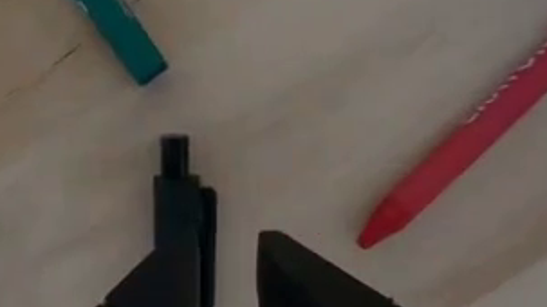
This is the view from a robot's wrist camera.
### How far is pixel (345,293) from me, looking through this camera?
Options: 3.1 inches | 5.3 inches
3.1 inches

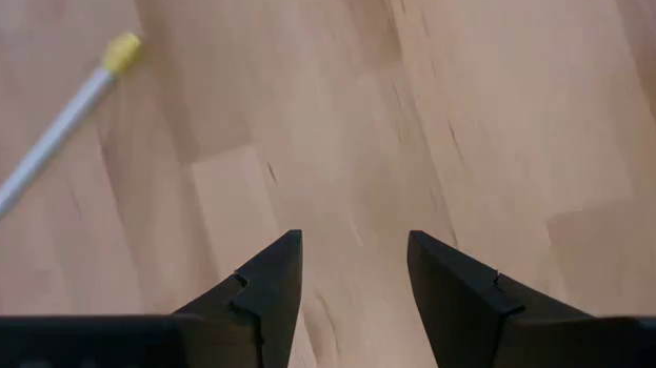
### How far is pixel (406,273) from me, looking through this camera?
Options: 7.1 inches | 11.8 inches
7.1 inches

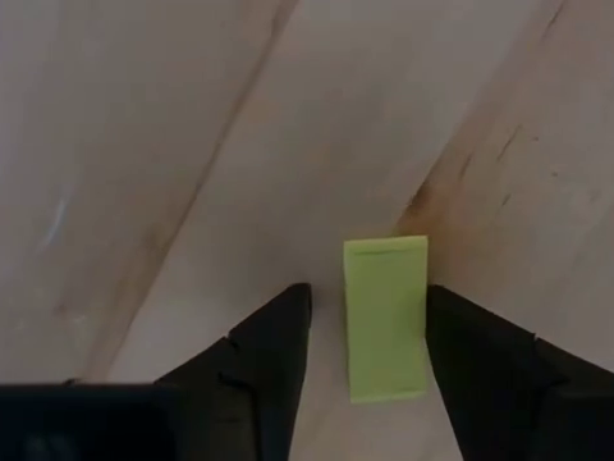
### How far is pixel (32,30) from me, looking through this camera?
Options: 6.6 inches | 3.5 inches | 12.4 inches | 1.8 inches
3.5 inches

